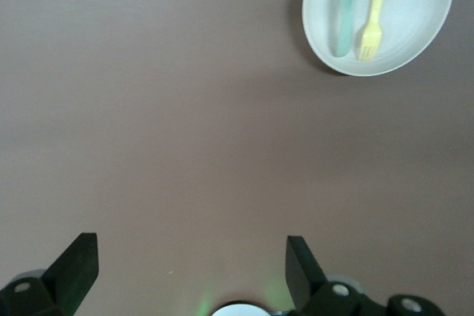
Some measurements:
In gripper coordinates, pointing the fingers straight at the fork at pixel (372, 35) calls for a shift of 9 in to the right and 7 in up.
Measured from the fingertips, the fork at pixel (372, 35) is 17 in away.
